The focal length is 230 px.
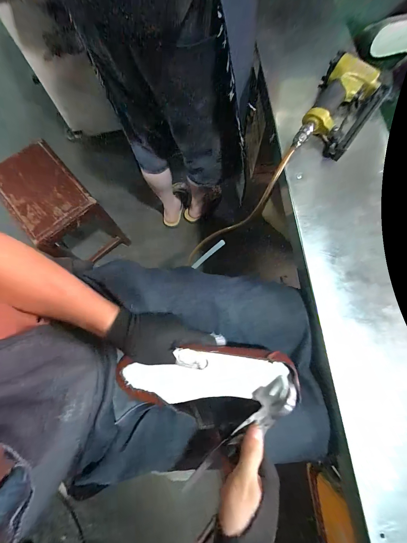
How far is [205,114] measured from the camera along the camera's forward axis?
0.646m

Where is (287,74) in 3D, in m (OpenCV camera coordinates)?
(0.352, -0.821, 0.963)

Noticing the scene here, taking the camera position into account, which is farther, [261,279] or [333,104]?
[333,104]

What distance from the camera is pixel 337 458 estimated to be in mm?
316

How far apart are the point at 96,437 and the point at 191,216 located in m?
0.992

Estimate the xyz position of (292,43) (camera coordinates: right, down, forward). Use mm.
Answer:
(310, -793, 803)

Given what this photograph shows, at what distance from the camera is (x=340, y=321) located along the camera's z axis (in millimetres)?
360

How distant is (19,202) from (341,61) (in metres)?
0.932

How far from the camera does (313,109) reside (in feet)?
1.403

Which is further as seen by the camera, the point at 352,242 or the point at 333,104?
the point at 333,104

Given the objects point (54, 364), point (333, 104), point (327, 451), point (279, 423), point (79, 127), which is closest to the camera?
point (54, 364)

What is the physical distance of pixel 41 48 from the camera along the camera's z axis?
829 mm

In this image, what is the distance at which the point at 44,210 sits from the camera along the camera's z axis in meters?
0.775

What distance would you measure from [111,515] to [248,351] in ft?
3.698

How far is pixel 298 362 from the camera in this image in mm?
372

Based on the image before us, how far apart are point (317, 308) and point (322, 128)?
342 millimetres

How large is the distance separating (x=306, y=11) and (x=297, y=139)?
2.139ft

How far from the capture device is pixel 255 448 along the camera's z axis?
259mm

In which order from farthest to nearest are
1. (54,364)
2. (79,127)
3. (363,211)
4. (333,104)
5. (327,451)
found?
(79,127) > (333,104) > (363,211) > (327,451) > (54,364)

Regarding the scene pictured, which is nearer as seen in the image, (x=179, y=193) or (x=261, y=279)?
(x=261, y=279)

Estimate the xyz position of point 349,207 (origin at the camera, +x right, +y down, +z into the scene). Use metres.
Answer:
(0.262, -0.115, 0.414)

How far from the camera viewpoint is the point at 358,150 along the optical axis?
0.428 meters

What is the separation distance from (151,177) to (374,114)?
660 mm
